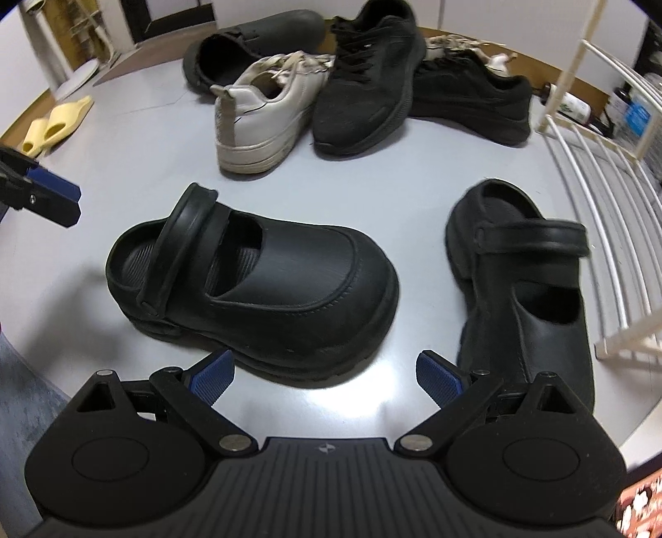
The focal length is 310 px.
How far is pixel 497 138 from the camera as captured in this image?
0.381m

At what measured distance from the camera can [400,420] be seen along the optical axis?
0.218 meters

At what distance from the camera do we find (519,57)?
434mm

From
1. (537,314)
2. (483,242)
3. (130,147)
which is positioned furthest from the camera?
(130,147)

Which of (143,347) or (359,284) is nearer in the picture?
(359,284)

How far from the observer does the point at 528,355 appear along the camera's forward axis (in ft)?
0.531

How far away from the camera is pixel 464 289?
27.0 cm

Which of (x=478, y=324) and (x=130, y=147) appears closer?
(x=478, y=324)

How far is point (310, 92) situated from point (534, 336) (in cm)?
35.9

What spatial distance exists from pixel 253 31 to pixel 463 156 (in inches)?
18.45

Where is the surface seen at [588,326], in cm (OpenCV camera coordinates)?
(27.9, 4.9, 24.3)

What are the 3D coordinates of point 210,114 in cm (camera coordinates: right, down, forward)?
(-20.4, -28.4, 44.2)

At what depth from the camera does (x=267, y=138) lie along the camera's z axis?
317 millimetres

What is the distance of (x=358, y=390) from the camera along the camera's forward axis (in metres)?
0.231

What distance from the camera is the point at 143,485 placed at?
39mm

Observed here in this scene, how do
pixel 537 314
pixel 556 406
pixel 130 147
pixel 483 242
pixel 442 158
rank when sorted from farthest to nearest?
1. pixel 130 147
2. pixel 442 158
3. pixel 483 242
4. pixel 537 314
5. pixel 556 406

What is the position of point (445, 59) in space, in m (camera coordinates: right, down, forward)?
(0.165, -0.317, 0.335)

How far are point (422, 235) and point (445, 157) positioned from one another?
143 millimetres

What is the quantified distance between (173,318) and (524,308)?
250 millimetres

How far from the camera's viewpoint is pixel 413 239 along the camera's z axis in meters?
0.298

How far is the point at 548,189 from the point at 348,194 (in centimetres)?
28.8

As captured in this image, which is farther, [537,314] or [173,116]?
[173,116]

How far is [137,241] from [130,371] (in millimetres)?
123
